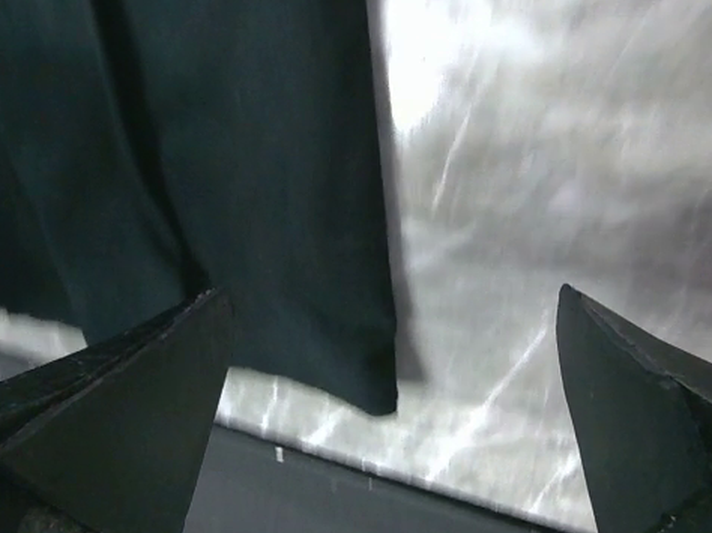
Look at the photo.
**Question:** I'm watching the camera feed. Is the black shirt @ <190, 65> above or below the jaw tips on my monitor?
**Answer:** above

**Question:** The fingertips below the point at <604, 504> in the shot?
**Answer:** no

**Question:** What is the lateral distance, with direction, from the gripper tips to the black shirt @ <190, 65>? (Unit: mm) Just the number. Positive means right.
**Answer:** -66

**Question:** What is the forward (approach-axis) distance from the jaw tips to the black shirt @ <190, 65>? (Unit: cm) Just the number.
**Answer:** 7.7

